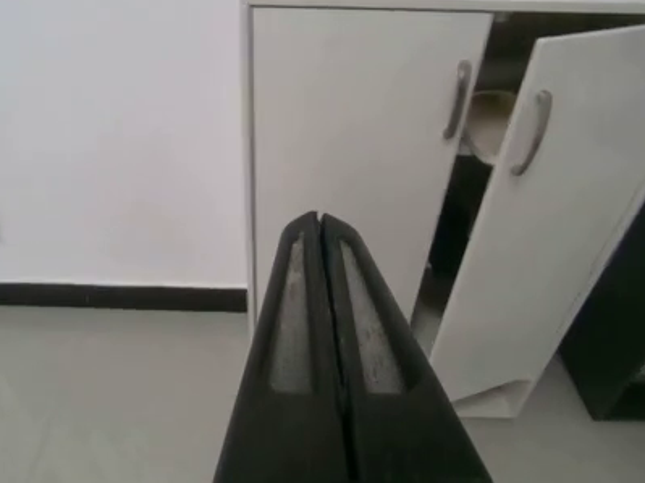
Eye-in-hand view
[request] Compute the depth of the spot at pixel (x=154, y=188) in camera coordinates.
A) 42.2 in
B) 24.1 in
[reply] A) 42.2 in
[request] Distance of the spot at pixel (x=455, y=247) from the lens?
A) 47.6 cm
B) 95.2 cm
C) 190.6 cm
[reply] B) 95.2 cm
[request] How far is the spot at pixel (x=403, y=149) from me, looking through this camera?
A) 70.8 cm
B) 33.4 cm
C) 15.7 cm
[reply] A) 70.8 cm
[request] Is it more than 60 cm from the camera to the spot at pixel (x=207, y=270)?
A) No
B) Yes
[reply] B) Yes
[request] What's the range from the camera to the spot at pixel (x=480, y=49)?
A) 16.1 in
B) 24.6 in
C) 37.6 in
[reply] B) 24.6 in
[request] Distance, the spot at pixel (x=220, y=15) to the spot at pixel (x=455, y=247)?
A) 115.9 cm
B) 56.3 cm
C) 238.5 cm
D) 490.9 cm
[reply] B) 56.3 cm
